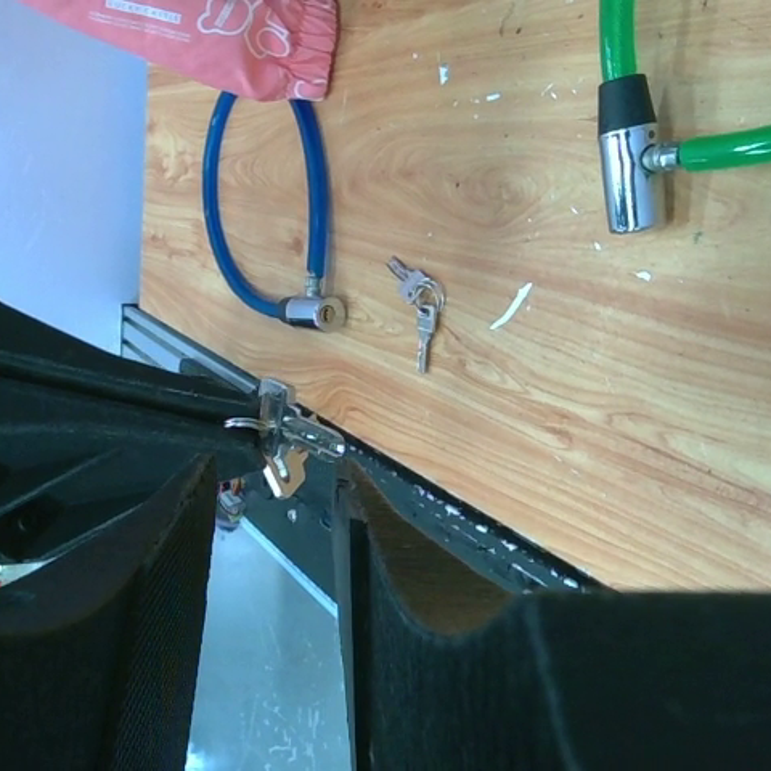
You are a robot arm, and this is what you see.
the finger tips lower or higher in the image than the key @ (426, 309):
lower
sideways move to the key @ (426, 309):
right: 7.5 centimetres
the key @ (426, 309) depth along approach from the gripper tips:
20.5 centimetres
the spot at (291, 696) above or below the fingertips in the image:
below
